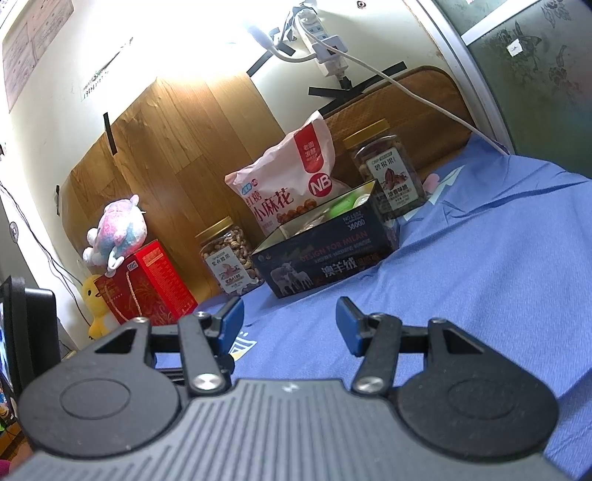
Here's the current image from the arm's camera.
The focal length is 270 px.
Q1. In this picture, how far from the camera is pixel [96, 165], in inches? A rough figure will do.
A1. about 25 in

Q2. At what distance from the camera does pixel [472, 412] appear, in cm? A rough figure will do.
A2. about 4 cm

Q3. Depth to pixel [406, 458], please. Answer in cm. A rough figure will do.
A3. about 3 cm

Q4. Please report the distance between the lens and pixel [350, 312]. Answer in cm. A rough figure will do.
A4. about 11 cm

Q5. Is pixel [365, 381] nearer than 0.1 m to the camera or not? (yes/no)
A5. yes

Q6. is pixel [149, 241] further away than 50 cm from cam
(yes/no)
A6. yes

